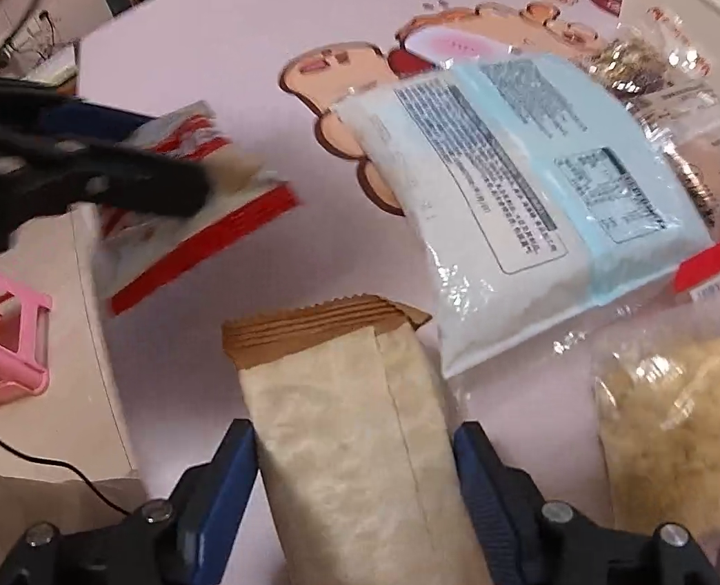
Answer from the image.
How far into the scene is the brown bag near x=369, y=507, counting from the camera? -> Looking through the camera, the brown bag near x=369, y=507 is about 10.1 cm away.
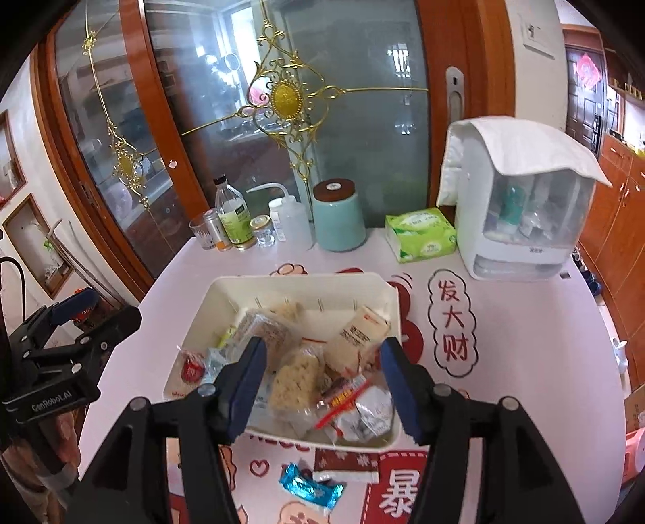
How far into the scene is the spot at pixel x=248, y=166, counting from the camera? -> Looking through the camera, the spot at pixel x=248, y=166 is about 55.1 cm away.
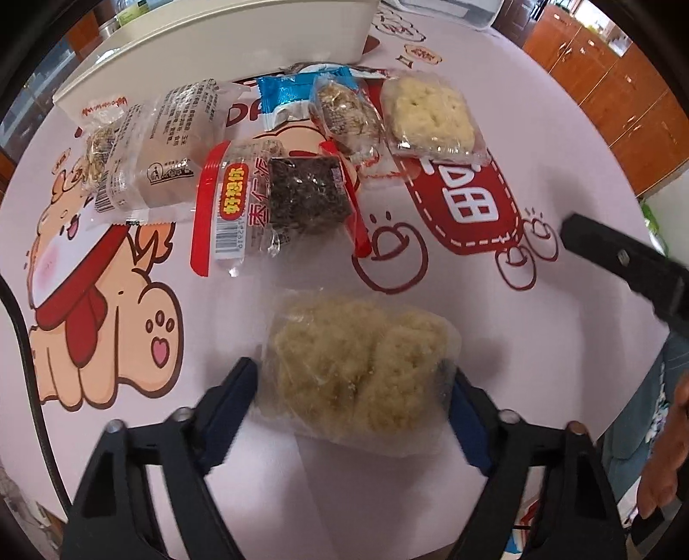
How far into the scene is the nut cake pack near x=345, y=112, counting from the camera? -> Looking through the camera, the nut cake pack near x=345, y=112 is about 13.3 cm away.
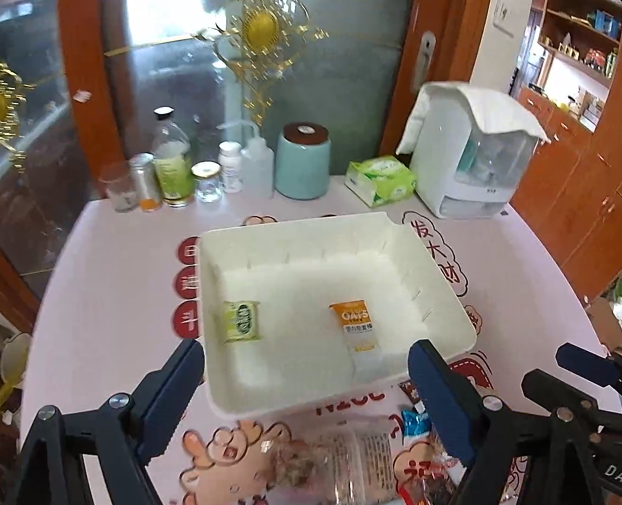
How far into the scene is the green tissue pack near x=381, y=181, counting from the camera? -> Looking through the camera, the green tissue pack near x=381, y=181 is about 55.4 cm away.
